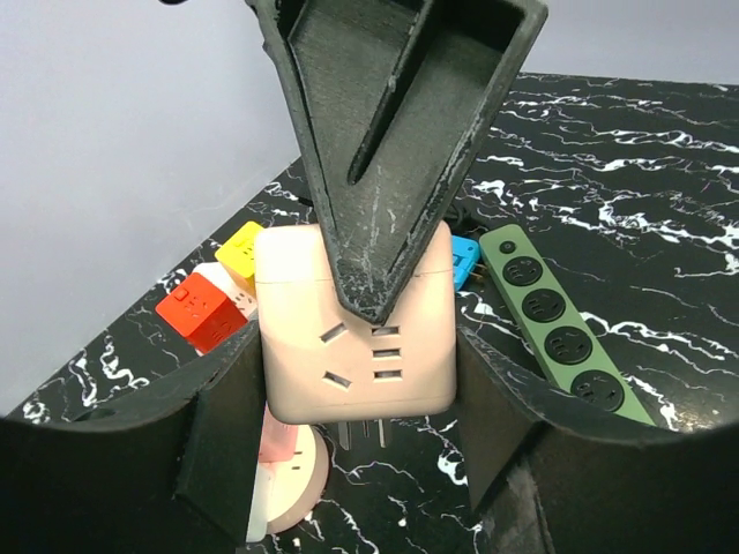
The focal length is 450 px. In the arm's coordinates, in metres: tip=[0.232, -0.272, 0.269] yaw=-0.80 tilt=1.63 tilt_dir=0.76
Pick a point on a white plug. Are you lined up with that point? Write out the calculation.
White plug: pixel (335, 368)
Going straight down, the gripper lands at: (365, 339)
Gap right in the image ≈ -0.003 m
Gap up in the image ≈ -0.020 m
Image right, in the arm's axes = (cos(yaw), sin(yaw)) = (cos(-0.80), sin(-0.80)) = (0.697, -0.717)
Image up, in the arm's axes = (-sin(yaw), cos(yaw)) = (0.717, 0.697)
Move = gap right × image right + gap up × image up = -0.003 × (0.697, -0.717) + (-0.020) × (0.717, 0.697) = (-0.016, -0.012) m
New position = tip + move = (0.232, -0.272) + (-0.016, -0.012) = (0.216, -0.284) m
Length of the move = √((-0.016)² + (-0.012)²) = 0.02000 m
Lined up (within 0.02 m)? 0.02000 ≥ 0.02, so no
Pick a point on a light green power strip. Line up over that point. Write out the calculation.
Light green power strip: pixel (573, 360)
Going straight down, the gripper lands at: (365, 339)
Gap right in the image ≈ 0.097 m
Gap up in the image ≈ 0.112 m (measured in the arm's xy plane; from this camera angle, the point appears below the landing spot)
Image right, in the arm's axes = (cos(yaw), sin(yaw)) = (cos(-0.80), sin(-0.80)) = (0.697, -0.717)
Image up, in the arm's axes = (-sin(yaw), cos(yaw)) = (0.717, 0.697)
Move = gap right × image right + gap up × image up = 0.097 × (0.697, -0.717) + 0.112 × (0.717, 0.697) = (0.148, 0.009) m
New position = tip + move = (0.232, -0.272) + (0.148, 0.009) = (0.380, -0.263) m
Length of the move = √(0.148² + 0.009²) = 0.148 m
Lined up before the move (within 0.02 m)? 0.148 ≥ 0.02, so no
